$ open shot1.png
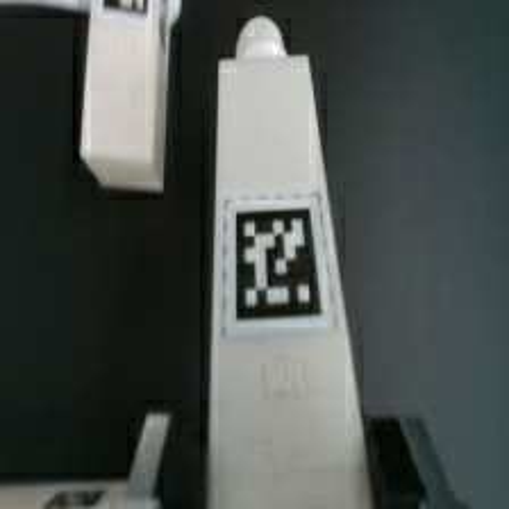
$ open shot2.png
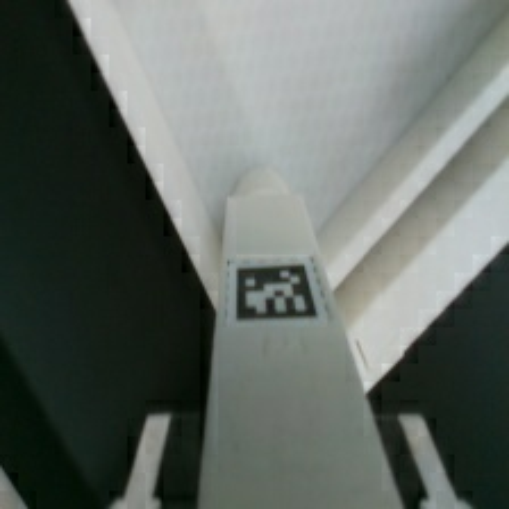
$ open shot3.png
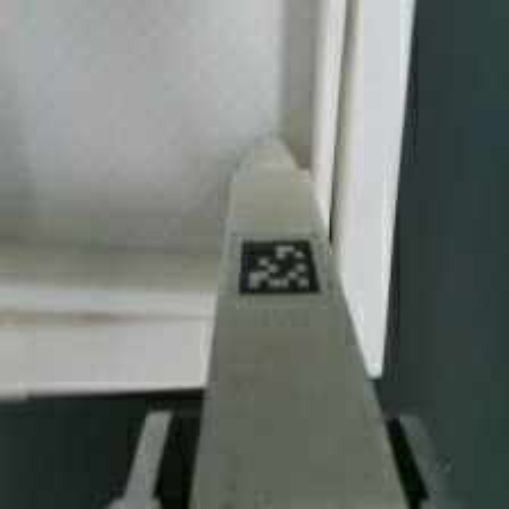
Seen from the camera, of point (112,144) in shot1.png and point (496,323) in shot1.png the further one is point (496,323) in shot1.png.
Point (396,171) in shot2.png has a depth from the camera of 16cm.
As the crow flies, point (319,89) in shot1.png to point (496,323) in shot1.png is 12cm.
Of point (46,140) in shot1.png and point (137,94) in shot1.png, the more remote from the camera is point (46,140) in shot1.png.
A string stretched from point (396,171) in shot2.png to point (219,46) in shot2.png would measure 8cm.
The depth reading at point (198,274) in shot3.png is 17cm.
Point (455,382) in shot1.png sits 19cm from the camera.
